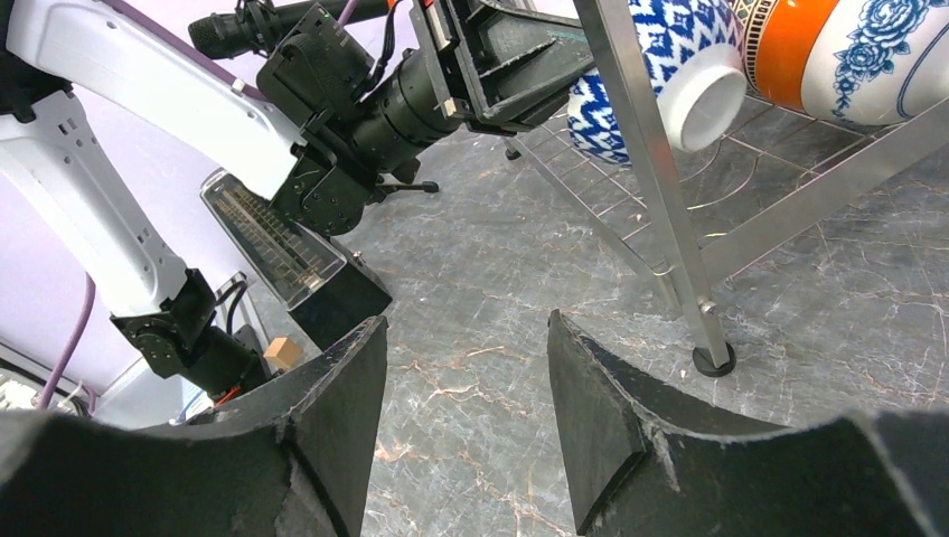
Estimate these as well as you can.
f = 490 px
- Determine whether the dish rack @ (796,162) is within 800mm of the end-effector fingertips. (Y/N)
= Y
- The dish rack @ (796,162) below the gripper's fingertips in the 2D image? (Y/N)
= N
